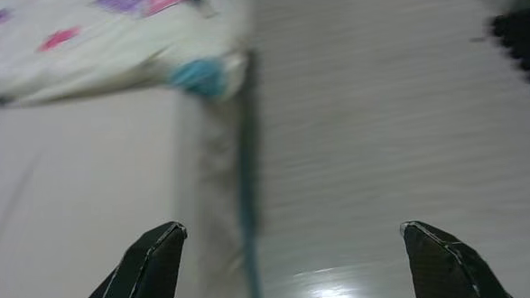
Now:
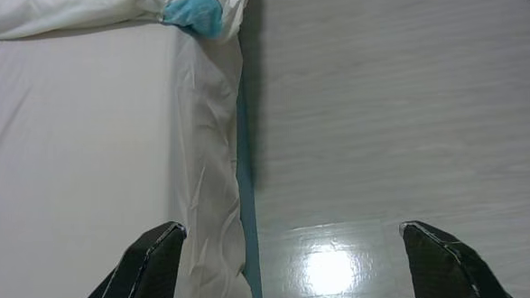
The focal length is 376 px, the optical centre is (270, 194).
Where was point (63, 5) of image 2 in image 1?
[78, 73]
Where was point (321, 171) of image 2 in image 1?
[320, 216]
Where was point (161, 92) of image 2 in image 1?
[168, 149]
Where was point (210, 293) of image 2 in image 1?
out of view
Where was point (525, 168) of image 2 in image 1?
[516, 208]
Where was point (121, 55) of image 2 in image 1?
[130, 116]
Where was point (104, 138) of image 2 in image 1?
[114, 193]
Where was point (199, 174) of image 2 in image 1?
[204, 225]
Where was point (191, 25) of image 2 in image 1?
[195, 87]
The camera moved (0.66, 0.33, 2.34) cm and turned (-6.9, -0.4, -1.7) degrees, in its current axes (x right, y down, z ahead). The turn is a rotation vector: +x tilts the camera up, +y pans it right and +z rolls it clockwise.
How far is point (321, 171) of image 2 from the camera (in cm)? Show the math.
Match in image 1: (320, 216)
Lens distortion: small
With the camera's turn undone = (320, 216) rotated by (6.9, 0.4, 1.7) degrees = (323, 172)
Disparity in x = 323 - 321 = 2 px, too small to triangulate
Depth ≈ 93.7 cm
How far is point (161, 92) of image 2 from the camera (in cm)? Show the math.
Match in image 1: (168, 149)
Lens distortion: small
With the camera's turn undone = (168, 149) rotated by (6.9, 0.4, 1.7) degrees = (171, 99)
Disparity in x = 171 - 161 = 10 px
Pixels from centre = 171 - 270 = -99 px
Depth = (focal length · move right - pixels from centre · move ahead) / disparity = (376 · 0.66 - (-99) · 2.34) / 10 = (248.16 - (-231.66)) / 10 = 479.82 / 10 = 48.0 cm
